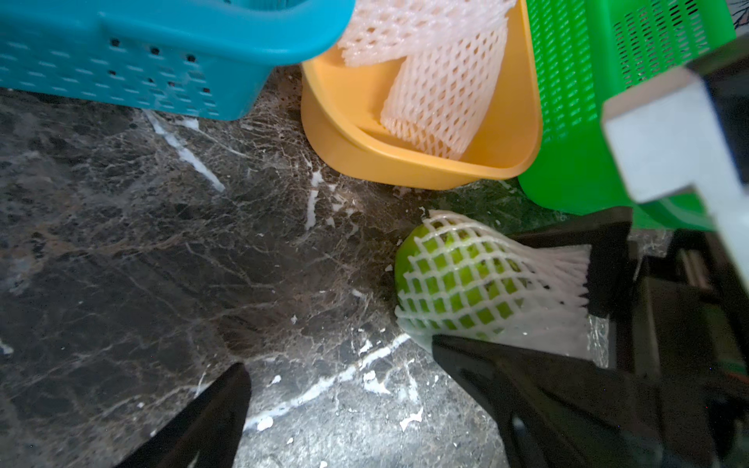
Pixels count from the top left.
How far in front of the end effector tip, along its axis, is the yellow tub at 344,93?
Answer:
roughly 15 centimetres
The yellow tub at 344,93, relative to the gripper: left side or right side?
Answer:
left
